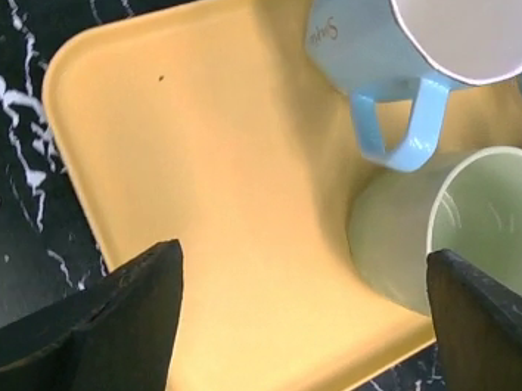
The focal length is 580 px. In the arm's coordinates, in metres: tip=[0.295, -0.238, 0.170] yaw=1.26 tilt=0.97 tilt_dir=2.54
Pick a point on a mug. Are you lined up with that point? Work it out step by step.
Mug: at (434, 11)
Where the gripper would land if it went straight down: (191, 237)
Gap right in the picture ~ 0.075 m
Gap up in the picture ~ 0.094 m
Picture right, in the arm's axes = (cos(yaw), sin(yaw)) = (cos(1.26), sin(1.26)) = (0.306, 0.952)
Picture up, in the arm's axes = (-sin(yaw), cos(yaw)) = (-0.952, 0.306)
Move = gap right * picture right + gap up * picture up = 0.075 * (0.306, 0.952) + 0.094 * (-0.952, 0.306) = (-0.067, 0.100) m
New position = tip + move = (0.295, -0.238) + (-0.067, 0.100) = (0.228, -0.138) m
Length of the move = sqrt((-0.067)**2 + 0.100**2) = 0.120 m
Lined up (within 0.02 m)? 0.120 >= 0.02, so no
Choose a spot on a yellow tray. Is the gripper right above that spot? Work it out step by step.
Yellow tray: at (204, 136)
Where the gripper would land if it went straight down: (191, 237)
Gap right in the picture ~ 0.005 m
Gap up in the picture ~ 0.052 m
Picture right, in the arm's axes = (cos(yaw), sin(yaw)) = (cos(1.26), sin(1.26)) = (0.306, 0.952)
Picture up, in the arm's axes = (-sin(yaw), cos(yaw)) = (-0.952, 0.306)
Move = gap right * picture right + gap up * picture up = 0.005 * (0.306, 0.952) + 0.052 * (-0.952, 0.306) = (-0.048, 0.021) m
New position = tip + move = (0.295, -0.238) + (-0.048, 0.021) = (0.247, -0.217) m
Length of the move = sqrt((-0.048)**2 + 0.021**2) = 0.052 m
Lined up (within 0.02 m)? 0.052 >= 0.02, so no
